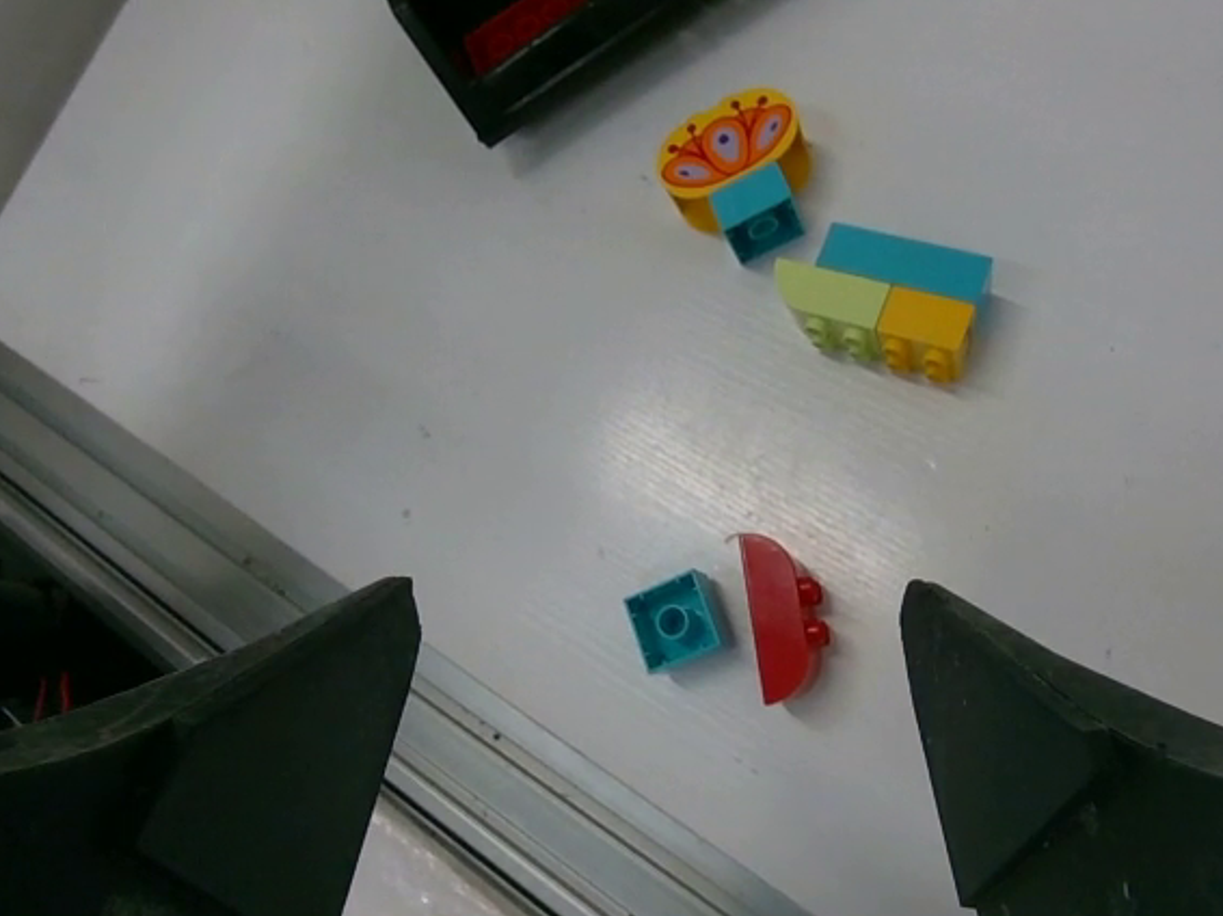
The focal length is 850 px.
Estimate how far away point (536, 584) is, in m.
0.373
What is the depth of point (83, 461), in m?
0.491
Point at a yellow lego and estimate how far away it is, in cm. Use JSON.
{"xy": [921, 327], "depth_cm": 31.2}
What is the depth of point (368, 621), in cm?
12.8
